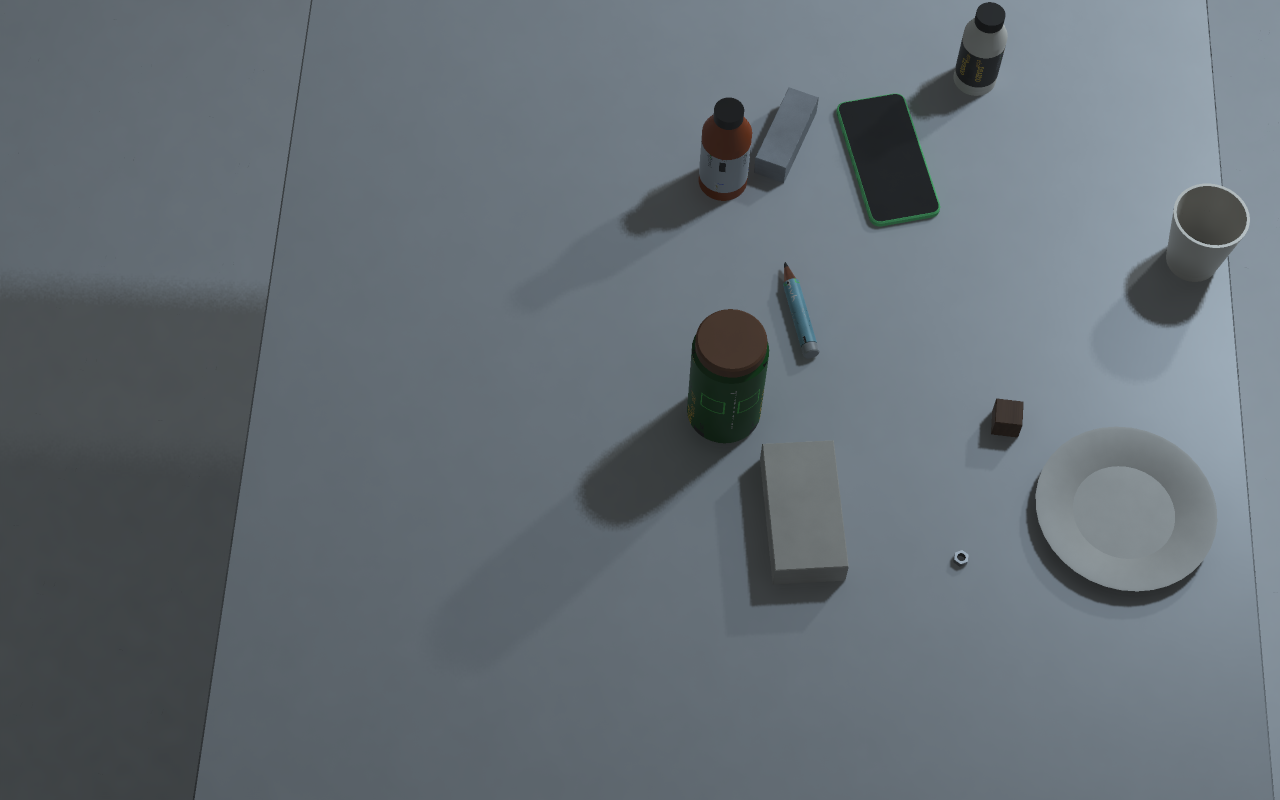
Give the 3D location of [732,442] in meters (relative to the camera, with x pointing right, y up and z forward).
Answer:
(0.090, -0.041, 2.187)

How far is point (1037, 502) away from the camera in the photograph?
84.76 inches

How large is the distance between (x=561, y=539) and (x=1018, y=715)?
45.6 cm

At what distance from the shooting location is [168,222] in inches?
128.72

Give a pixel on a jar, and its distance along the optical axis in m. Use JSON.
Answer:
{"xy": [727, 376], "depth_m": 2.072}

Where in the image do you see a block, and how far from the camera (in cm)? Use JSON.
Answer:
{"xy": [1007, 418], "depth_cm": 218.1}

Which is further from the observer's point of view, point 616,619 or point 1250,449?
point 1250,449

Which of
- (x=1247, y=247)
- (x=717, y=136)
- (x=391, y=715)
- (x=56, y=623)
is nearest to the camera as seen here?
(x=391, y=715)

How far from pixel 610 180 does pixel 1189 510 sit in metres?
0.672

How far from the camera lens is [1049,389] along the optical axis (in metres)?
2.227

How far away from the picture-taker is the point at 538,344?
7.351 ft

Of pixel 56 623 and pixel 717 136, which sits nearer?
pixel 717 136

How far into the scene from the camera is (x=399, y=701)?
2064mm

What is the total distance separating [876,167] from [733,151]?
177 mm

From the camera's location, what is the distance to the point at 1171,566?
83.74 inches

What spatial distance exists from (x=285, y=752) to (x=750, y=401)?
0.537 metres

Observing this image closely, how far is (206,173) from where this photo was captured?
3310 mm

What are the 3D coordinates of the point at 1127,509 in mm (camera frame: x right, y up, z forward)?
(468, -105, 2163)

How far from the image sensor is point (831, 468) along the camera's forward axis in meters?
2.145
